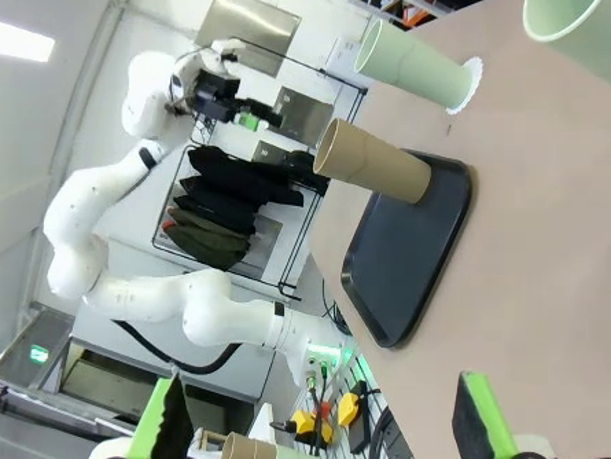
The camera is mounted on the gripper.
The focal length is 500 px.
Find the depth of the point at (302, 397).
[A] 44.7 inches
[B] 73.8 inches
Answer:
A
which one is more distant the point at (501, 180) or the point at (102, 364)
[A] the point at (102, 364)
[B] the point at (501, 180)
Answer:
A
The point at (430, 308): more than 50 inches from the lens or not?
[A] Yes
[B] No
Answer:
B
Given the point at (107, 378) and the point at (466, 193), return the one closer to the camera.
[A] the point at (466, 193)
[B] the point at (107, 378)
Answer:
A
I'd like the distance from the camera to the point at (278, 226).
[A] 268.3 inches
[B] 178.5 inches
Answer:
B
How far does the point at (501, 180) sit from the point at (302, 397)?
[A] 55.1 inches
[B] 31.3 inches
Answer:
B
